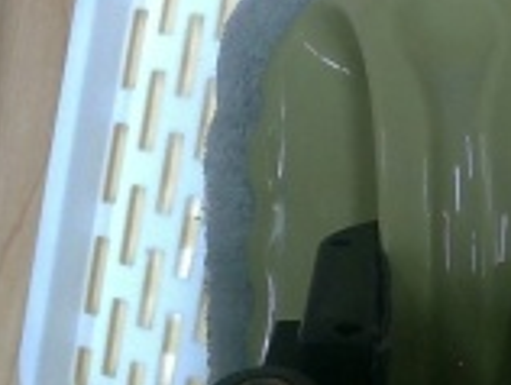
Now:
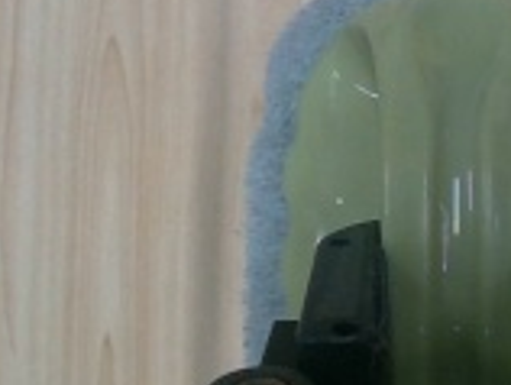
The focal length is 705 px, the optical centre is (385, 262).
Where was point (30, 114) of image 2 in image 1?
out of view
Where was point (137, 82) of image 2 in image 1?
out of view
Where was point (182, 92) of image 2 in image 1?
out of view
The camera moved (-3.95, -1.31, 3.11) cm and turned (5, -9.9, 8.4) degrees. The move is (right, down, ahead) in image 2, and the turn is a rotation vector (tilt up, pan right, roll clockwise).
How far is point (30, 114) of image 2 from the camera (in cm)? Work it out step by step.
Same point in image 1: out of view, so can't triangulate
Depth by eye ≈ 25.2 cm
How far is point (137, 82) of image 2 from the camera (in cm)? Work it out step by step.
Same point in image 1: out of view, so can't triangulate
Depth by eye ≈ 22.8 cm
